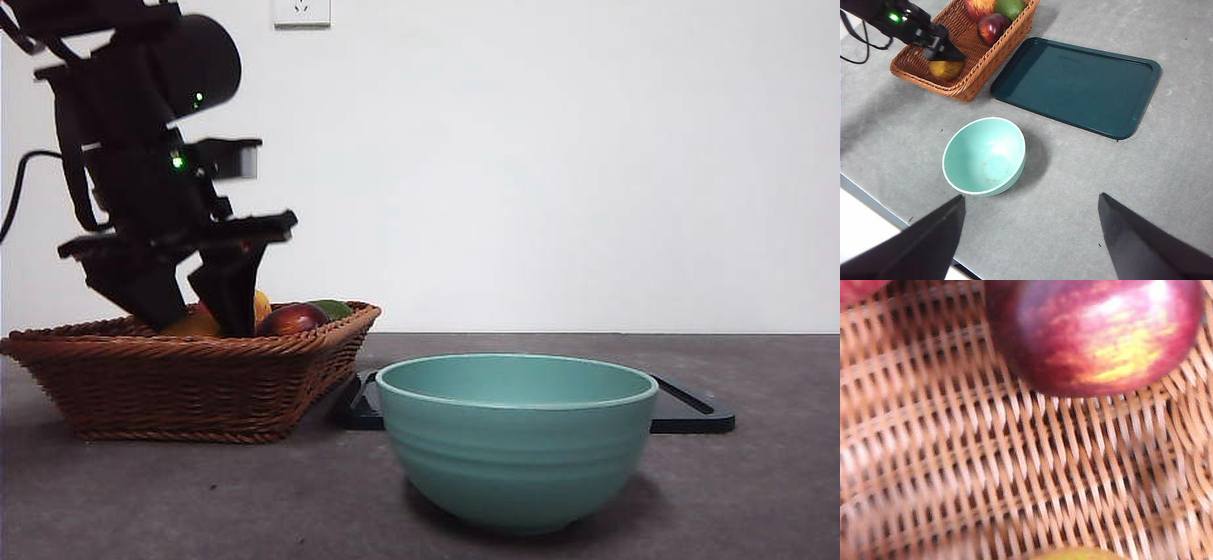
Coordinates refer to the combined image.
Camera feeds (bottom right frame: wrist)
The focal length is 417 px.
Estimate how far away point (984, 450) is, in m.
0.158
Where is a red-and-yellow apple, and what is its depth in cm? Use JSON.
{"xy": [1093, 318], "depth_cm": 11.2}
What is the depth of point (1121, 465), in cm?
16.5
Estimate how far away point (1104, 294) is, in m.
0.109
